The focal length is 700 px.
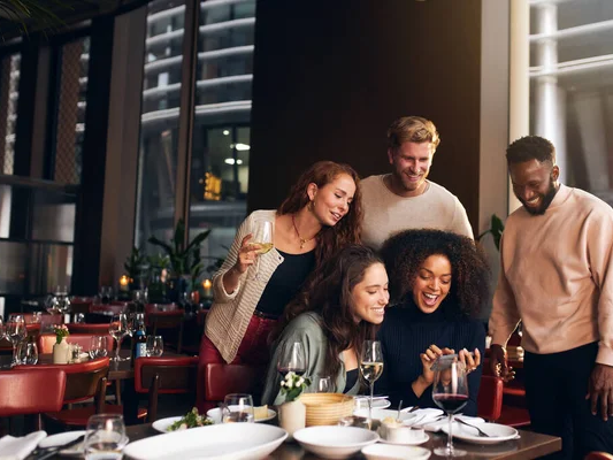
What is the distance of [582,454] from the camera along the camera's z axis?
96.2 inches

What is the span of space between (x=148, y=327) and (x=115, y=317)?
2.14 metres

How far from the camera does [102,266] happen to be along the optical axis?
8.48 metres

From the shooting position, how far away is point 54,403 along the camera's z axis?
95.2 inches

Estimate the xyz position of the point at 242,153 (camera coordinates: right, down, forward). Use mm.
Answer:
(-748, -890, 8194)

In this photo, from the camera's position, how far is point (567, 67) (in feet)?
18.1

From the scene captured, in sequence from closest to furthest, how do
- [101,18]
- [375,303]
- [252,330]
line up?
[375,303] → [252,330] → [101,18]

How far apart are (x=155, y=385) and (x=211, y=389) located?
0.86 ft

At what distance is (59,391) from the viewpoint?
7.95ft

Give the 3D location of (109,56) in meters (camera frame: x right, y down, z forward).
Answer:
(-2.39, -2.11, 8.61)

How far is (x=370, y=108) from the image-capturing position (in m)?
5.96

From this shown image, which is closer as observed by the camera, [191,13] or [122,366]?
[122,366]

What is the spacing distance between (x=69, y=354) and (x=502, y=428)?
7.37 feet

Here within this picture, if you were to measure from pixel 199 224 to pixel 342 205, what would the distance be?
20.2 ft

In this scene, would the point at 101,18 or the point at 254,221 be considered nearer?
the point at 254,221

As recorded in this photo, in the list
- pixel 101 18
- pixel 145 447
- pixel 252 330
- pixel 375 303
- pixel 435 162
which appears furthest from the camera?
pixel 101 18

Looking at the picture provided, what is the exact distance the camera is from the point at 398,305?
8.80 ft

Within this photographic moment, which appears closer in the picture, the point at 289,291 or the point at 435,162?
the point at 289,291

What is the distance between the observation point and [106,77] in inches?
338

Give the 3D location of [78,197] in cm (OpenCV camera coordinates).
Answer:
(-280, -40, 871)

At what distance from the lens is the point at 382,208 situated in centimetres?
298

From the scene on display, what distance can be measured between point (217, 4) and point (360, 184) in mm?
6602

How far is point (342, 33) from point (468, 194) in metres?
2.04
